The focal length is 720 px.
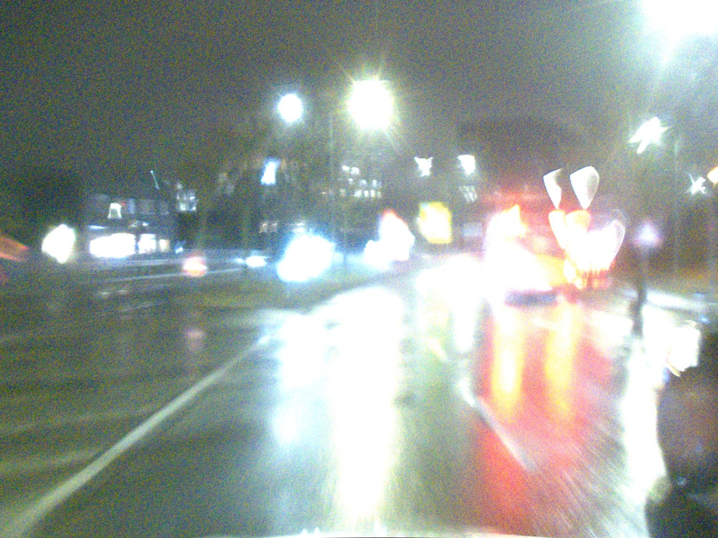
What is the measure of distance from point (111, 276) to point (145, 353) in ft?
122

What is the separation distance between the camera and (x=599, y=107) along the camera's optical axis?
26.9 metres

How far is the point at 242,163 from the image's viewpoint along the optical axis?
83.4 feet

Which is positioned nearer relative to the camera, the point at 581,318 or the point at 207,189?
the point at 207,189

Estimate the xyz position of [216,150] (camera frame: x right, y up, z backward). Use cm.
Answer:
(-511, 404, -2612)

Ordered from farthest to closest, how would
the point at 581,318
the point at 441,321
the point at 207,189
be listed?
the point at 441,321 > the point at 581,318 > the point at 207,189

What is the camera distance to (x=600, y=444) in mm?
6288

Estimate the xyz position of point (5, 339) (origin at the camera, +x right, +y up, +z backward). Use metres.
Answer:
(-6.08, -1.16, -12.63)

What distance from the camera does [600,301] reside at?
84.1 feet

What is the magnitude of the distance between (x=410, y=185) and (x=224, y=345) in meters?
65.5

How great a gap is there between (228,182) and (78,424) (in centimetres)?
1838

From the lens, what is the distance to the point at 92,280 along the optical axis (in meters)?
46.3

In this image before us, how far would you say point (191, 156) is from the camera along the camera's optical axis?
25176mm

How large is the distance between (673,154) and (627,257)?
11.2 feet

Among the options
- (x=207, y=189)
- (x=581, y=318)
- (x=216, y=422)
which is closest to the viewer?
(x=216, y=422)

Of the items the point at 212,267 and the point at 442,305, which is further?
the point at 442,305

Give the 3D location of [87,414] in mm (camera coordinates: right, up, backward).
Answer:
(-2604, -1332, -7048)

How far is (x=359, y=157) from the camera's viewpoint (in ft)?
130

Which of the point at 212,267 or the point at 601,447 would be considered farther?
the point at 212,267

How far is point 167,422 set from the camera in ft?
21.9

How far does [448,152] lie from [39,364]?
6848 cm

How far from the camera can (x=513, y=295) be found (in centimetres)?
2832

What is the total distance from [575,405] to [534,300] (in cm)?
2068
